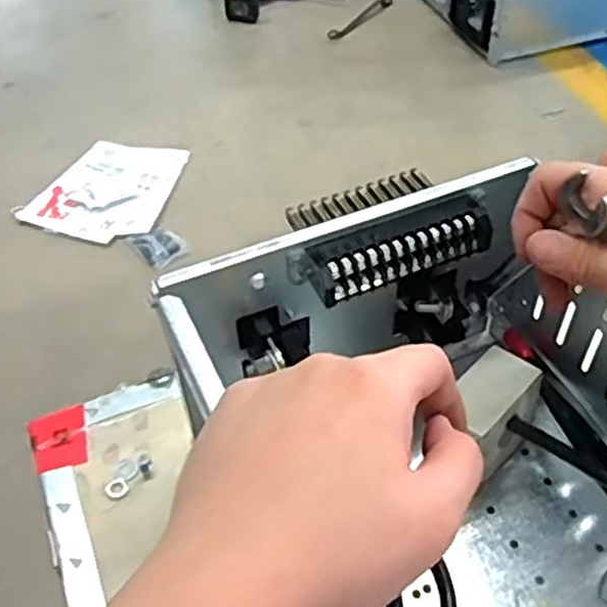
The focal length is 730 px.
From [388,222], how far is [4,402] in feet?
2.687

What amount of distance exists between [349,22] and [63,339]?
1.204 metres

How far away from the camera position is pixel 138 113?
1728 millimetres

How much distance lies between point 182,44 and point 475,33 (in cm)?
76.6

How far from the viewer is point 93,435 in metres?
0.515

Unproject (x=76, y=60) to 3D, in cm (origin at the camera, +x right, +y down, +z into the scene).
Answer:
(-59.4, -63.8, 191.6)

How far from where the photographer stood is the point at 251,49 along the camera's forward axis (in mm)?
1855

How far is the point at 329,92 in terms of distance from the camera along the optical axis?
69.59 inches

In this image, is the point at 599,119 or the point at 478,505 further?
the point at 599,119

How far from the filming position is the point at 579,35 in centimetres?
180.1

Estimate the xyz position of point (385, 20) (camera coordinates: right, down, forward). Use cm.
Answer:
(22.7, -77.6, 197.6)

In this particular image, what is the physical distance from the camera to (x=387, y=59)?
6.097 ft

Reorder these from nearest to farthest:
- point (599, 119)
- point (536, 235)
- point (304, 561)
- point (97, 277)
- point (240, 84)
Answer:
1. point (304, 561)
2. point (536, 235)
3. point (97, 277)
4. point (599, 119)
5. point (240, 84)

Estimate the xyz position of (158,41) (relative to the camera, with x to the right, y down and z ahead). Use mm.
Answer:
(-395, -718, 1987)

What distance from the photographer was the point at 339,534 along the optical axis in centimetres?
24.0

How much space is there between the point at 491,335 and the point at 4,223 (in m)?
1.110

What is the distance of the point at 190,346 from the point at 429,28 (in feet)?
5.896

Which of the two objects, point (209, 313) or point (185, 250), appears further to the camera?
point (185, 250)

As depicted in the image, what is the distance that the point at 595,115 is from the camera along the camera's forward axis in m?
1.572

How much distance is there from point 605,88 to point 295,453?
163.8 centimetres

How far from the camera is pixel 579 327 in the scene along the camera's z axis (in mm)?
454

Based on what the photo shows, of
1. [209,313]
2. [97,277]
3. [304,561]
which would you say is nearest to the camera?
[304,561]

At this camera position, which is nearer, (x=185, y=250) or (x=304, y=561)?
(x=304, y=561)
